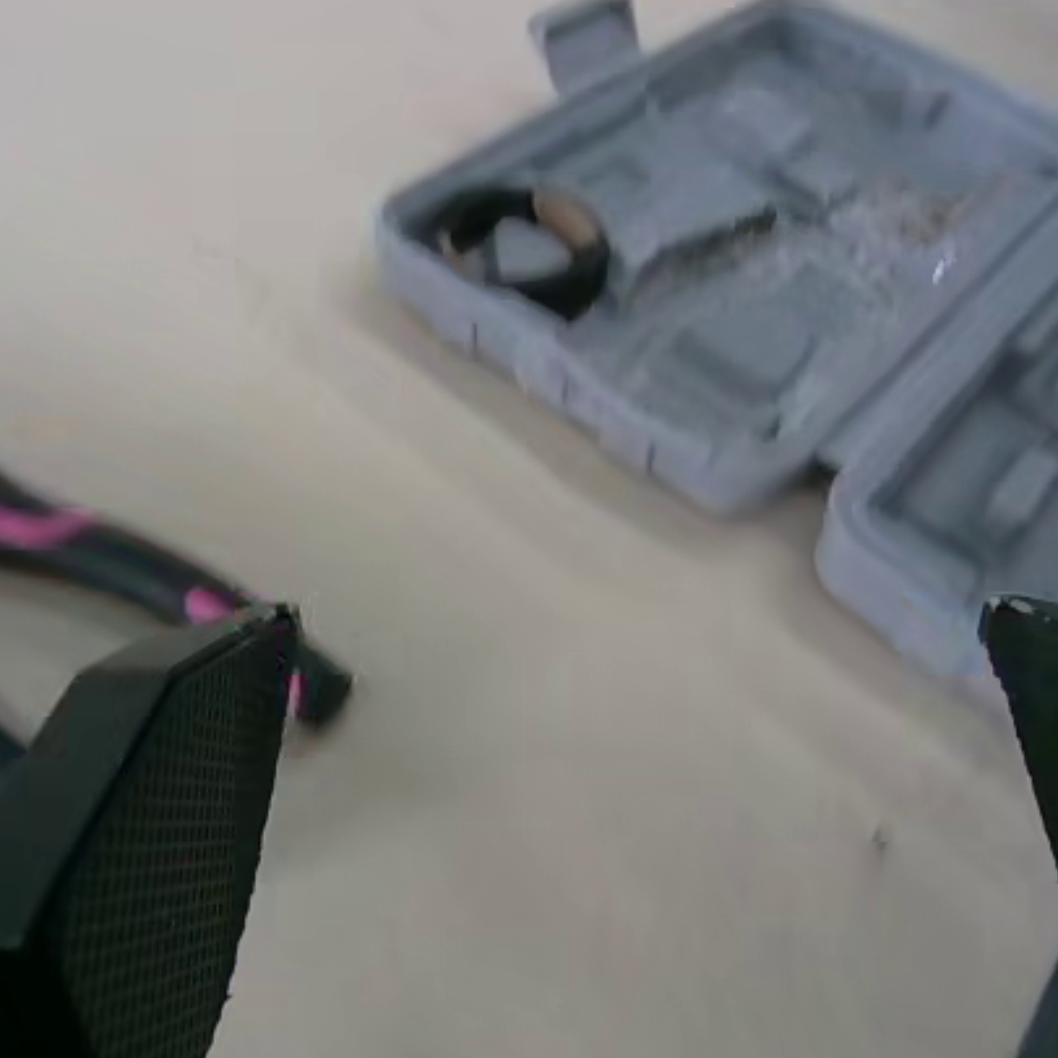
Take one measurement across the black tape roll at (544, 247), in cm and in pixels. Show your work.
True size ≈ 4.5 cm
Endpoints: (445, 204), (608, 275)
Apparent size = √((608 - 445)² + (275 - 204)²) = 178 px
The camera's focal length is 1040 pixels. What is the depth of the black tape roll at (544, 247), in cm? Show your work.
Depth = focal length · true size / apparent size = 1040 · 4.5 / 178 = 26.3 cm
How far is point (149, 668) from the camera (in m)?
0.078
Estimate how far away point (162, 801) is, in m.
0.072
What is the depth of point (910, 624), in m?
0.197
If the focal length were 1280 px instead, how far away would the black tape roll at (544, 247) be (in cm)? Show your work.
Depth = focal length · true size / apparent size = 1280 · 4.5 / 178 = 32.4 cm
